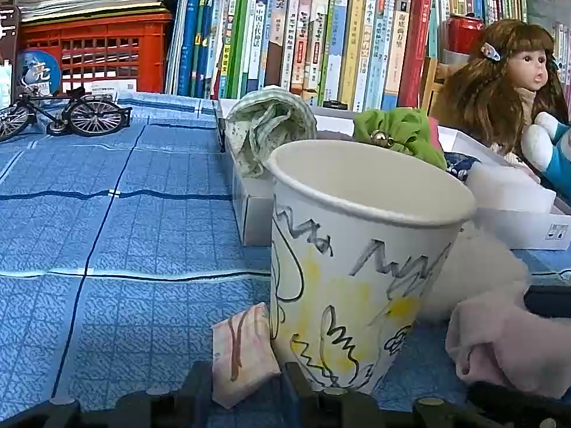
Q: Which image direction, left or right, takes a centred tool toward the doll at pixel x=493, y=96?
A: Right
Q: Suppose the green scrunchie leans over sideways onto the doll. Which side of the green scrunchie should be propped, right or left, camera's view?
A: Right
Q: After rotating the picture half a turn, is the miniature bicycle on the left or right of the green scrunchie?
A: Right
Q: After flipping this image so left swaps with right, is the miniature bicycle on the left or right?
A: Right
